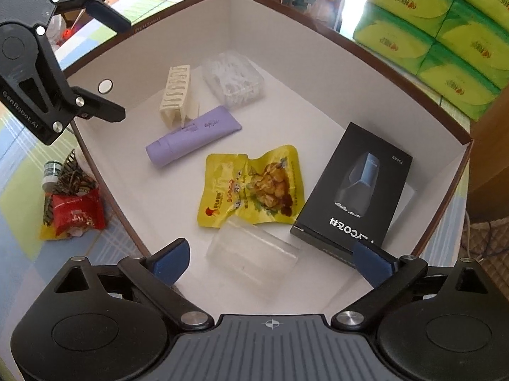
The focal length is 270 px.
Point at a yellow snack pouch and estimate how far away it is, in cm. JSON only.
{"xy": [263, 189], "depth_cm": 26.5}
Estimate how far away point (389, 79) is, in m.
0.220
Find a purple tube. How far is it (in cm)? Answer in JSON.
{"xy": [216, 124], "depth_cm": 30.6}
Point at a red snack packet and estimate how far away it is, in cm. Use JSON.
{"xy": [74, 212], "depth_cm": 23.4}
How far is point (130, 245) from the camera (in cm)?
25.0
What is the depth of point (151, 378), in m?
0.035
